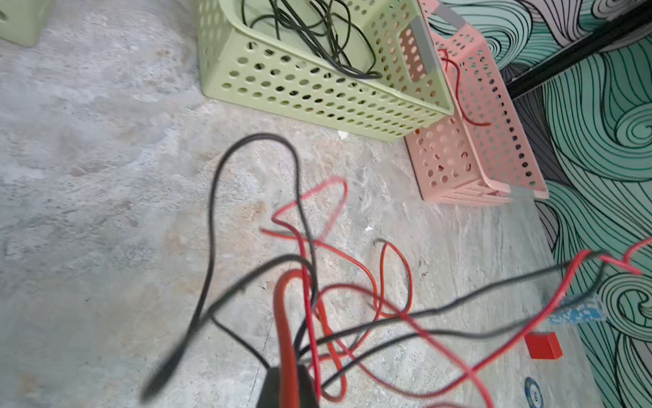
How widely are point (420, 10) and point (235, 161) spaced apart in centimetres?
33.6

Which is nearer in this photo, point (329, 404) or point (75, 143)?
point (75, 143)

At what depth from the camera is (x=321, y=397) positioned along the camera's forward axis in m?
0.239

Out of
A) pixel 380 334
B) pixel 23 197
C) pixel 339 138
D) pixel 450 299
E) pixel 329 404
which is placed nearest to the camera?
pixel 23 197

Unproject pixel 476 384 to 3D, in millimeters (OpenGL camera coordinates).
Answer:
(169, -193, -373)

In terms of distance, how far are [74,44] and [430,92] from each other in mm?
370

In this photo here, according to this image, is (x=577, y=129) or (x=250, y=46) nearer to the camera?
(x=250, y=46)

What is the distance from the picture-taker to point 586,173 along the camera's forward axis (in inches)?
28.48

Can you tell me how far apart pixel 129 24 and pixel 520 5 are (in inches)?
28.96

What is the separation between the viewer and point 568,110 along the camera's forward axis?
76.6cm

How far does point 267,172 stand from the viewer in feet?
0.909

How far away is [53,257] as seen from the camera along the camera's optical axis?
0.157 m

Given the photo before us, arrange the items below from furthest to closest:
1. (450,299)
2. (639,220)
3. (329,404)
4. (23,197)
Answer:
(639,220) → (450,299) → (329,404) → (23,197)

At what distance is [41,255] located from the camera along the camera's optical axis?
153 millimetres

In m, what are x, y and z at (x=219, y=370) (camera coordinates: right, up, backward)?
(-0.073, -0.106, -0.197)

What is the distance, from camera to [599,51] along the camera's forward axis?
0.744 metres

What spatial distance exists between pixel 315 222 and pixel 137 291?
0.533 ft

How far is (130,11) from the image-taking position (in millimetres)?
238

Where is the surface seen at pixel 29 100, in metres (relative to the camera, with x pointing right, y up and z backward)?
(-0.192, 0.063, -0.172)

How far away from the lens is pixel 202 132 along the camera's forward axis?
24.6 centimetres

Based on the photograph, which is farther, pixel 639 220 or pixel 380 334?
pixel 639 220

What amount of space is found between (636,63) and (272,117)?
0.795 m

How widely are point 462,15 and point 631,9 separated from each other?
1.116ft
